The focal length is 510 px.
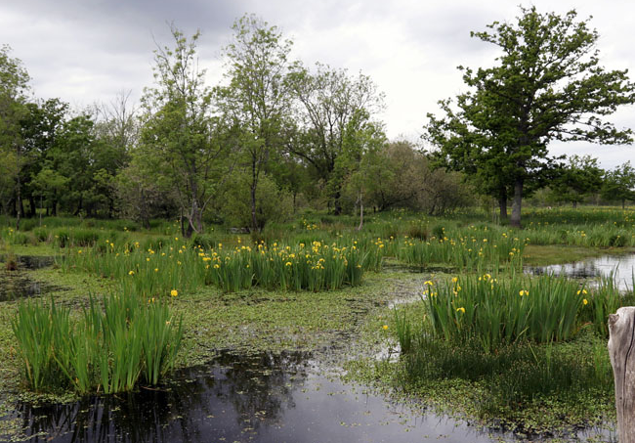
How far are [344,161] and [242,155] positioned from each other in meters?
5.92

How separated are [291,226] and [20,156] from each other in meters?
11.7

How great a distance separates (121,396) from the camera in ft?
13.2

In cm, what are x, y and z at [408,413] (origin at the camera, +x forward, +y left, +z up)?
(371, -68, -142)

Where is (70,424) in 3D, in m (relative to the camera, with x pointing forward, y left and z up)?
(3.55, 1.70, -1.40)

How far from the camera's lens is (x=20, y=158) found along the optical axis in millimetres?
20513

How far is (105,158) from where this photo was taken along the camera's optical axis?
85.4 ft

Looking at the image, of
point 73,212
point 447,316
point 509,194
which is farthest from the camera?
point 73,212

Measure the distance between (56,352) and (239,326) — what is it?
2292mm

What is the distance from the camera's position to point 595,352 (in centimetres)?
420

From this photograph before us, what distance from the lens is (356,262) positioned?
884 centimetres

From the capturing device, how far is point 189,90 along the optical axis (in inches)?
531

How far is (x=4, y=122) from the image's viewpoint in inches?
695

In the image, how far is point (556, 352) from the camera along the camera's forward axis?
15.6 feet

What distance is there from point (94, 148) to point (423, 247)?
20461mm

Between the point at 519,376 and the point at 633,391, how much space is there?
6.84ft

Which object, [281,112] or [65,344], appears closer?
[65,344]

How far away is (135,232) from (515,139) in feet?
49.9

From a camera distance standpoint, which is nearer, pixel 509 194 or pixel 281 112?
pixel 281 112

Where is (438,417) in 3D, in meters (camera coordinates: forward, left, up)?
(3.63, -0.88, -1.42)

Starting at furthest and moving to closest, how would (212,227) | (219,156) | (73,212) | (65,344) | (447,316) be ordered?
(73,212)
(212,227)
(219,156)
(447,316)
(65,344)

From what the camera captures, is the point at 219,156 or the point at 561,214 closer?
the point at 219,156

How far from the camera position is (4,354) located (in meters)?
5.05
